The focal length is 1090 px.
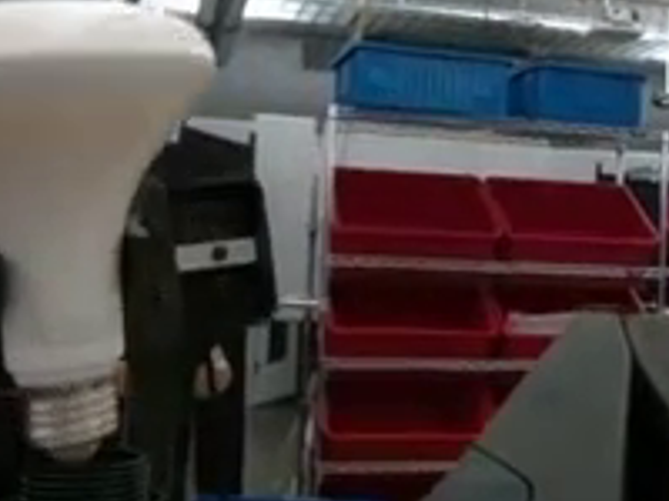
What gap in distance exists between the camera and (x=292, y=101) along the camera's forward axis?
186.80 inches

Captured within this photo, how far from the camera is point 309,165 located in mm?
3552

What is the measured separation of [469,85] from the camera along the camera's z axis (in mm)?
3348

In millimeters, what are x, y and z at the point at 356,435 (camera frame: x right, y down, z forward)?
(61, 422, 2544)

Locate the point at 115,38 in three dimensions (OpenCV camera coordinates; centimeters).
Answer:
(-7.1, -7.1, 37.1)

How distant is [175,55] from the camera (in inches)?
15.17

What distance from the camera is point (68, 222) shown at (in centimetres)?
39.3

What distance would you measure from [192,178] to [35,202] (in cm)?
8.2

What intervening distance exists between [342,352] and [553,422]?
2516 mm

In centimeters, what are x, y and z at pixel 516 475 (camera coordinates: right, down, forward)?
(1.2, 1.4, 7.0)

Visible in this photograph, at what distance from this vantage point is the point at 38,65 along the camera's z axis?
36.8 cm

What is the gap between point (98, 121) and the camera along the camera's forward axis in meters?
0.380

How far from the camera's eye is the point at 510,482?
6.9 cm

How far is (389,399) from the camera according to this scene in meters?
2.580
